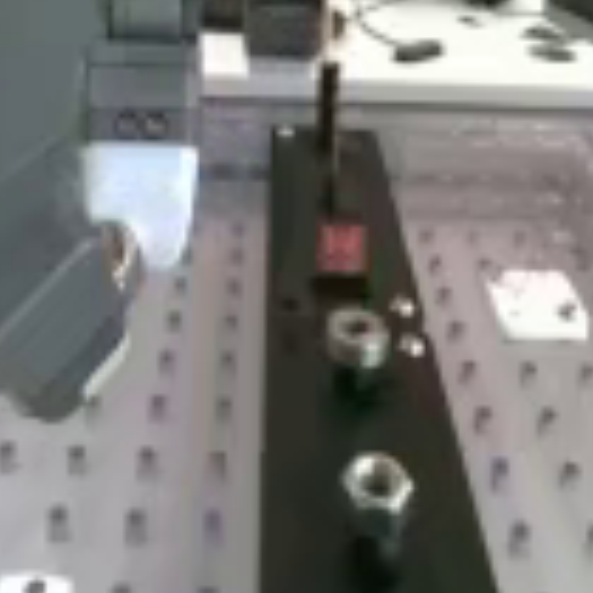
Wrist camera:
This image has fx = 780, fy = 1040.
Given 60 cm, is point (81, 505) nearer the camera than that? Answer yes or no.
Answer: yes
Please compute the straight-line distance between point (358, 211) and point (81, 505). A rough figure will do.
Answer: roughly 20 cm
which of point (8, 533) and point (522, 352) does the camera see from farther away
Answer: point (522, 352)
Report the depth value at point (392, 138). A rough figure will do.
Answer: roughly 52 cm
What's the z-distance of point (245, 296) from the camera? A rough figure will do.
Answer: roughly 36 cm
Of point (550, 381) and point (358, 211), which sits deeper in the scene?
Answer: point (358, 211)
